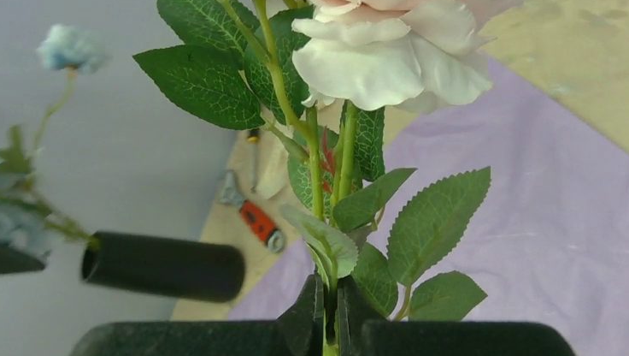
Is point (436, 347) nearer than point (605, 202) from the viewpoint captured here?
Yes

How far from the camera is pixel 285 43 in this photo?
12.8 cm

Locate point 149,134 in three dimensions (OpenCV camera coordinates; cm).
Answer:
(-29.6, -7.7, 68.6)

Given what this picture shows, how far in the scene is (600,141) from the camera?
29.8 cm

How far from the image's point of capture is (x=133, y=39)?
0.64 metres

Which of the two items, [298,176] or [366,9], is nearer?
[366,9]

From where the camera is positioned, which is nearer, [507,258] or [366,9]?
[366,9]

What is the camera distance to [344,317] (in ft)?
0.30

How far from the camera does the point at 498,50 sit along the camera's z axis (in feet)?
1.29

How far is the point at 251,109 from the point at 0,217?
39.2cm

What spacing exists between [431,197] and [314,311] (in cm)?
6.3

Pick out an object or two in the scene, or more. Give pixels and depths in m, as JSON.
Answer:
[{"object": "bloom", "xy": [390, 44], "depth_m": 0.100}]

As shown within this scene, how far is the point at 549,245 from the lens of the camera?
0.30 m

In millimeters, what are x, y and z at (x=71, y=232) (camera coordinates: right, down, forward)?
(-288, 65, 453)

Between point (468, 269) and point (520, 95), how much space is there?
0.596 feet

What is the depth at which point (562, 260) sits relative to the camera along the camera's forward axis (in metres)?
0.29

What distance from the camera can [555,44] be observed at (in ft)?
1.15

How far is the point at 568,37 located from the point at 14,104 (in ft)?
2.36
